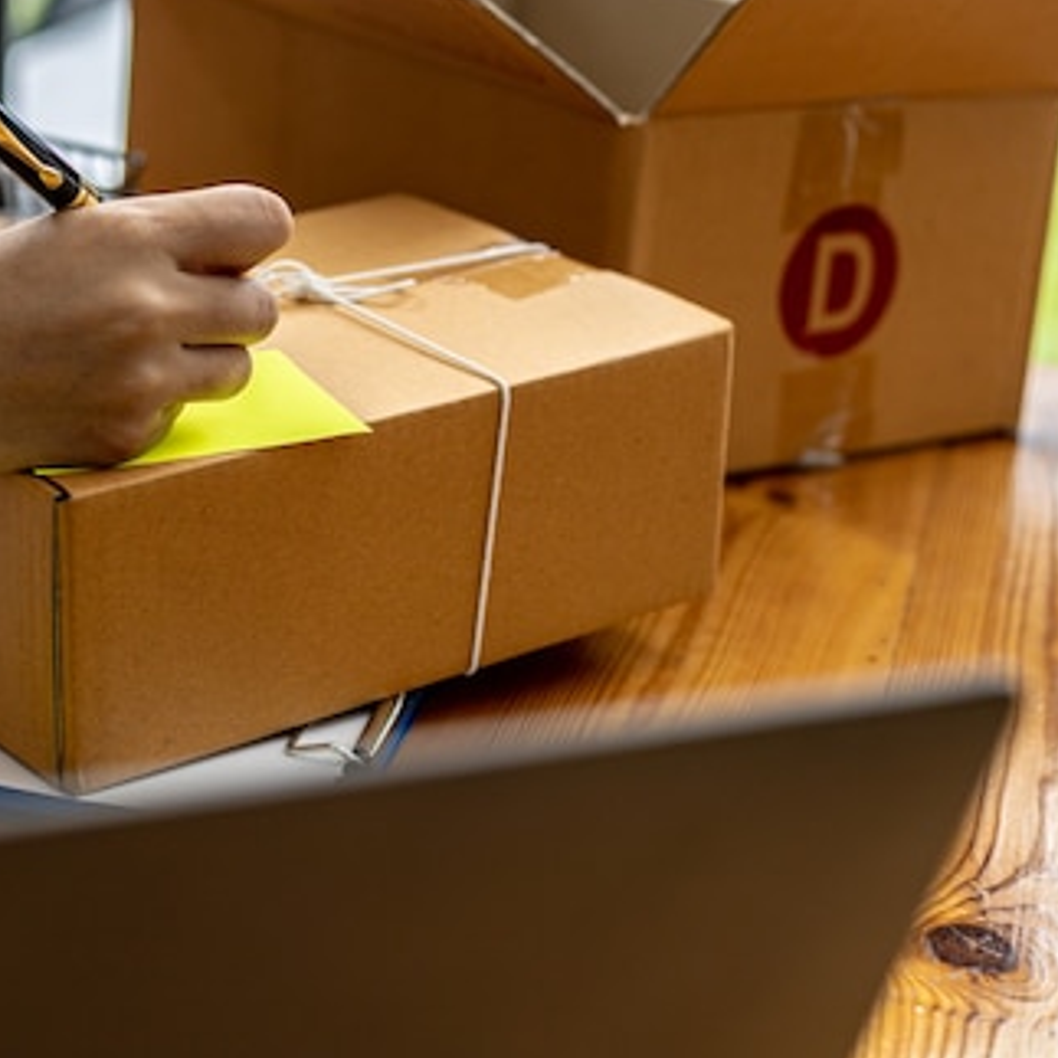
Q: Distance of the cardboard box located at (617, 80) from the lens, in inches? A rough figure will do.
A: Approx. 50 inches
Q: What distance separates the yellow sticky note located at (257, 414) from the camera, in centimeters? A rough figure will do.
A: Approx. 96 centimeters
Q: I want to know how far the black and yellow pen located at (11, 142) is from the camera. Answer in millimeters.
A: Approx. 925 millimeters
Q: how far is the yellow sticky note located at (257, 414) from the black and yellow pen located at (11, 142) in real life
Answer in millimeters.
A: Approx. 104 millimeters
